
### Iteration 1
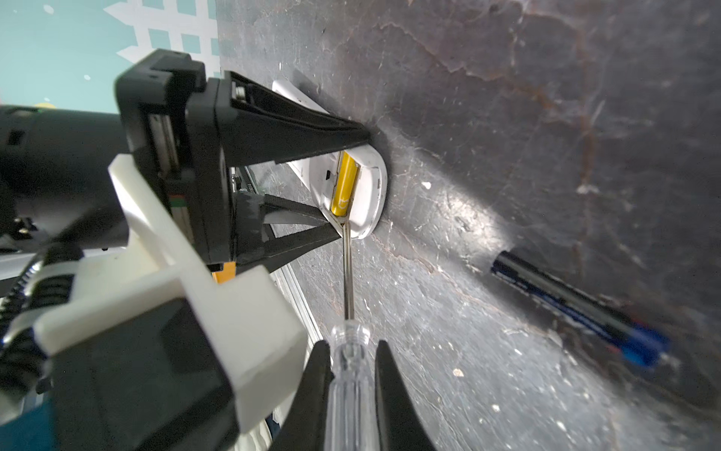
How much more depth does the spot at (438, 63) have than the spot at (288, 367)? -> 3.8 centimeters

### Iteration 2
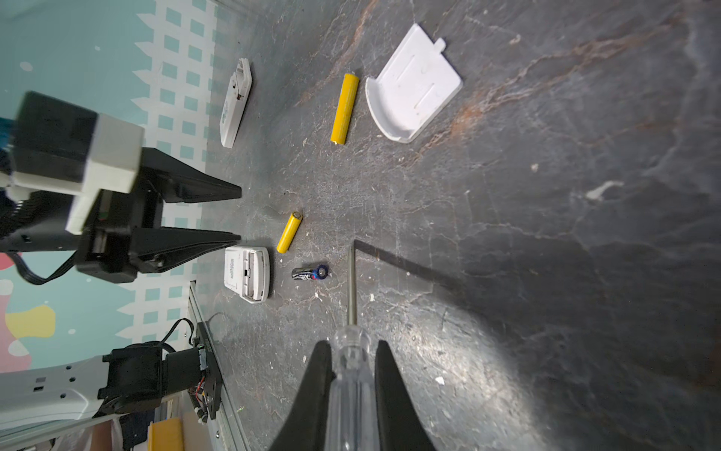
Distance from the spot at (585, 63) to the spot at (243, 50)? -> 46.4 centimeters

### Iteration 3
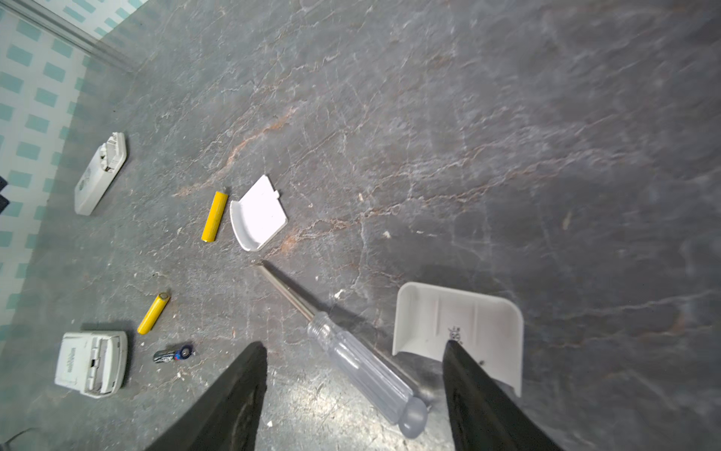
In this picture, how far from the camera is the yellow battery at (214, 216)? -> 22.7 centimeters
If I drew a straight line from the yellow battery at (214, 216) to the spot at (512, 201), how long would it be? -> 22.8 centimeters
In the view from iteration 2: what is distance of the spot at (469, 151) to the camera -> 11.2 centimeters
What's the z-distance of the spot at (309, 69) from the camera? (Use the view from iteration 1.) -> 19.4 centimeters
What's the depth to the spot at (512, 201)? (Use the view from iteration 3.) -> 12.5 centimeters
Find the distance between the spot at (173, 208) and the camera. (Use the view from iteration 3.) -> 27.7 centimeters
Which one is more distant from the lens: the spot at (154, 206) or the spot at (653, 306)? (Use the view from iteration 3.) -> the spot at (154, 206)
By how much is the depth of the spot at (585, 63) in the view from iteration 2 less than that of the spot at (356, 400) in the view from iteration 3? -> 6.0 centimeters
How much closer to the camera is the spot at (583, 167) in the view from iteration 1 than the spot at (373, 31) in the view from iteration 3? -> 11.5 centimeters
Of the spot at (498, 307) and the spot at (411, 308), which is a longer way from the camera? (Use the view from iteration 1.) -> the spot at (411, 308)
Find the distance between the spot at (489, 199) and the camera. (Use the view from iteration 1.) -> 9.7 centimeters
